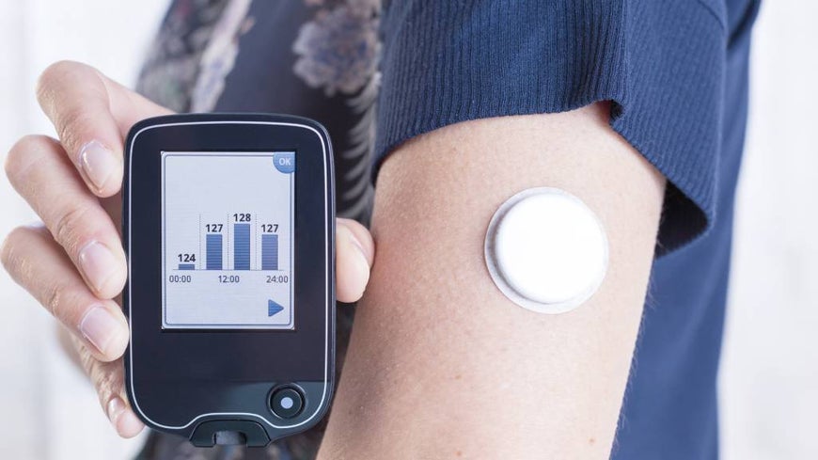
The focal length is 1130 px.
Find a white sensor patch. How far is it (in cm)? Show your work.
Position in the image: (546, 250)
Opposite edges: (511, 197), (580, 303)
Span in the image = sqrt((580 - 511)**2 + (303 - 197)**2) = 126 px
True span ~ 3.4 cm
Depth = focal length * true span / span in the image = 1130 * 3.4 / 126 = 30.5 cm
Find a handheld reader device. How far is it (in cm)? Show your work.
Position in the image: (229, 275)
Opposite edges: (227, 114), (232, 441)
Span in the image = sqrt((232 - 227)**2 + (441 - 114)**2) = 327 px
True span ~ 9.6 cm
Depth = focal length * true span / span in the image = 1130 * 9.6 / 327 = 33.2 cm
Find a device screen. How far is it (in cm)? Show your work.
Position in the image: (228, 240)
Opposite edges: (228, 151), (228, 328)
Span in the image = 328 - 151 = 177 px
True span ~ 5.2 cm
Depth = focal length * true span / span in the image = 1130 * 5.2 / 177 = 33.2 cm
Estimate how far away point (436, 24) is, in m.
0.32
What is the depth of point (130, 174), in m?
0.33
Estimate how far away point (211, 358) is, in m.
0.33
